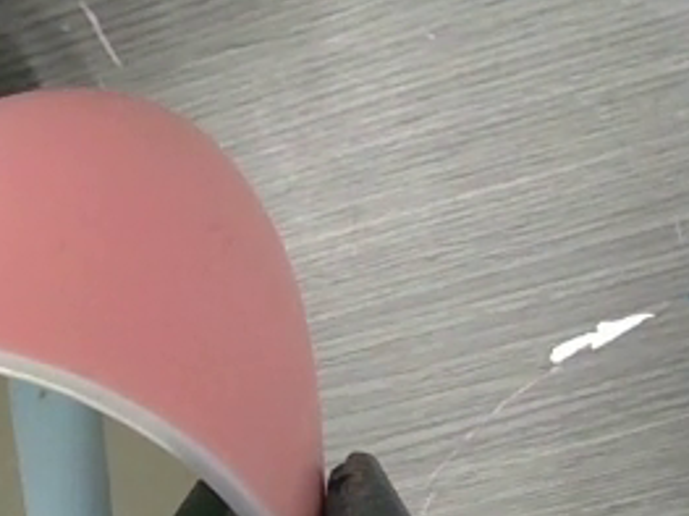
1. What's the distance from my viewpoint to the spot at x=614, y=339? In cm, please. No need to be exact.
31 centimetres
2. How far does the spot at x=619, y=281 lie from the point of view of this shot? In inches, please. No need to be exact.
12 inches
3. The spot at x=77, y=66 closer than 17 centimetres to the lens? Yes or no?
no
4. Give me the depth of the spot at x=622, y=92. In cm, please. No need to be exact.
27 centimetres
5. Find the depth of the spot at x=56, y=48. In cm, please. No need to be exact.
26 centimetres
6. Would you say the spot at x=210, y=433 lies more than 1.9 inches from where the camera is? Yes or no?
yes
